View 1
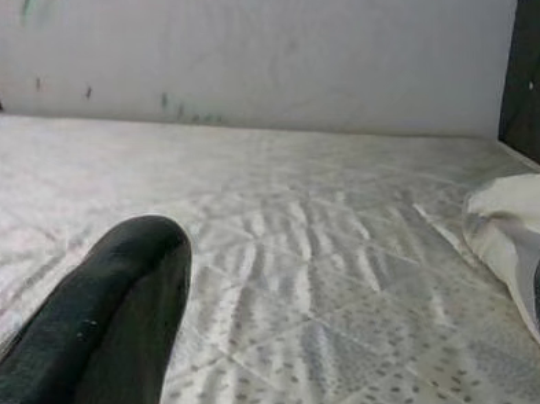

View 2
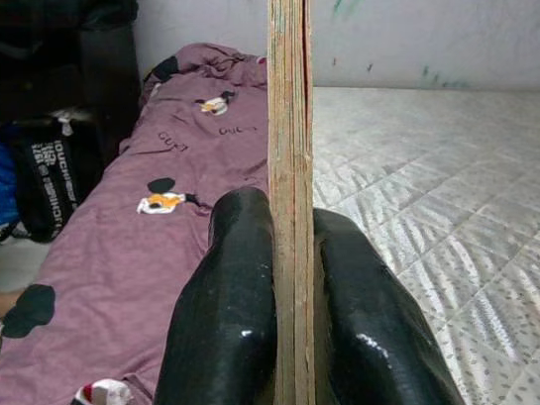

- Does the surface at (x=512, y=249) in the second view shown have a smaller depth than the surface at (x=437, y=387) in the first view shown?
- no
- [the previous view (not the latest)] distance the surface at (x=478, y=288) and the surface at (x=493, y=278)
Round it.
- 4 centimetres
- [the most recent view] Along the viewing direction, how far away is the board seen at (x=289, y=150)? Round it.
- 8 centimetres
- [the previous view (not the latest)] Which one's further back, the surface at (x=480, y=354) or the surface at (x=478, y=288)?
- the surface at (x=478, y=288)
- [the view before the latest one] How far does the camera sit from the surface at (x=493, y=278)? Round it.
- 64 centimetres
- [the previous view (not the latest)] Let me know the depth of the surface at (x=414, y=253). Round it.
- 70 centimetres
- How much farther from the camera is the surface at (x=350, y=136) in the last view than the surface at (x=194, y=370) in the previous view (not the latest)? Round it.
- 60 centimetres
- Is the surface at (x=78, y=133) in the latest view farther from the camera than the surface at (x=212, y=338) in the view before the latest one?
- yes
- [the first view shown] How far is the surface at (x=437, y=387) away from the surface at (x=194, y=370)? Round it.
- 20 centimetres
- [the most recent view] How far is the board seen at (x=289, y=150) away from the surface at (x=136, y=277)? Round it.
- 57 centimetres
